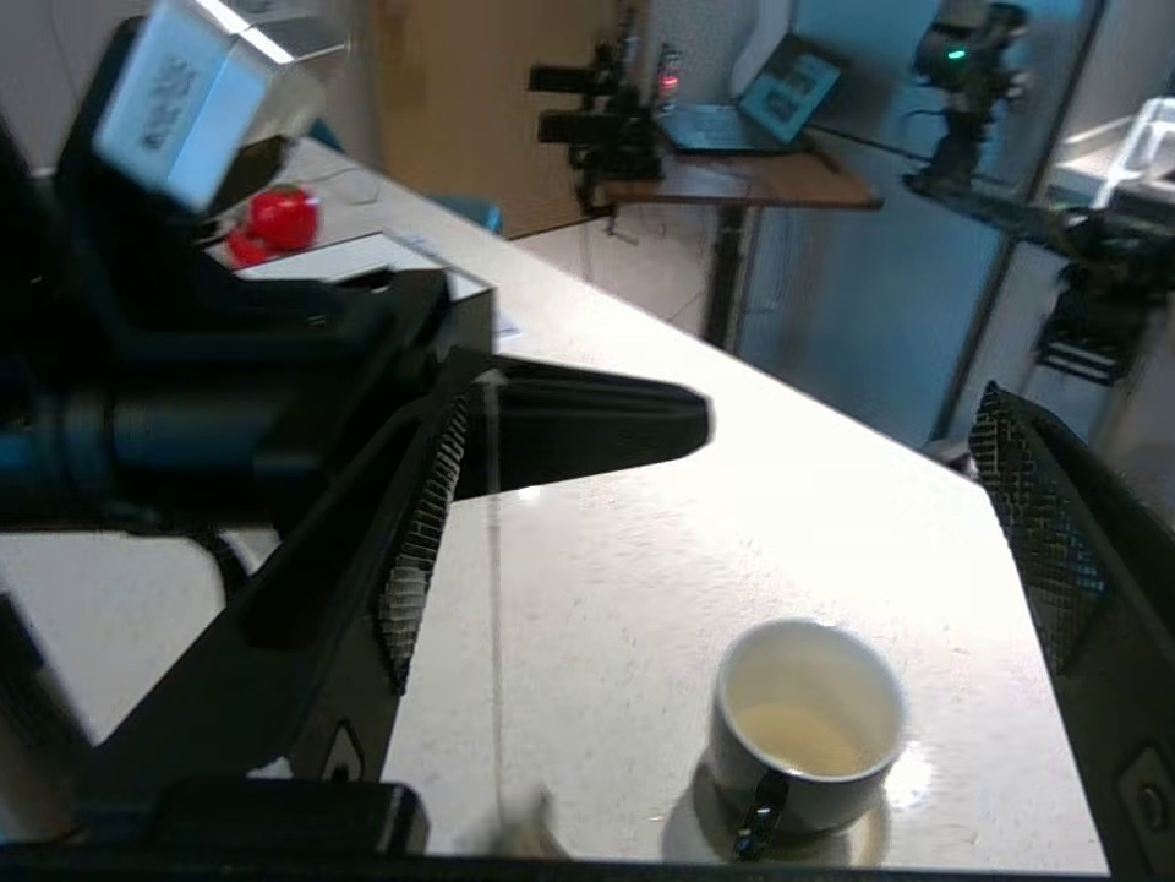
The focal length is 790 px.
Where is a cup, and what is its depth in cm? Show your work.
Pixel: (807, 696)
Endpoints: (773, 622), (835, 830)
Apparent size = √((835 − 773)² + (830 − 622)²) = 217 px
Real size ≈ 9.6 cm
Depth = focal length × real size ÷ apparent size = 790 × 9.6 ÷ 217 = 34.9 cm
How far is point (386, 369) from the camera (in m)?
0.199
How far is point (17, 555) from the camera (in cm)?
48.1
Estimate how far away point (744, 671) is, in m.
0.382
